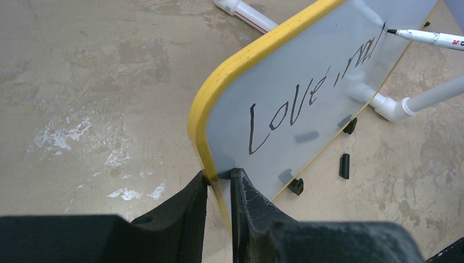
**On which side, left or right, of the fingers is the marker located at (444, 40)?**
right

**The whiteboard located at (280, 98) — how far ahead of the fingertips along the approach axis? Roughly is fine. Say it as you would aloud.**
seventeen millimetres

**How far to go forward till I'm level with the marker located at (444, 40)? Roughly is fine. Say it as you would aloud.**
one hundred one millimetres

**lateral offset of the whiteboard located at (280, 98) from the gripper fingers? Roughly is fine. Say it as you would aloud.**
thirty-two millimetres right

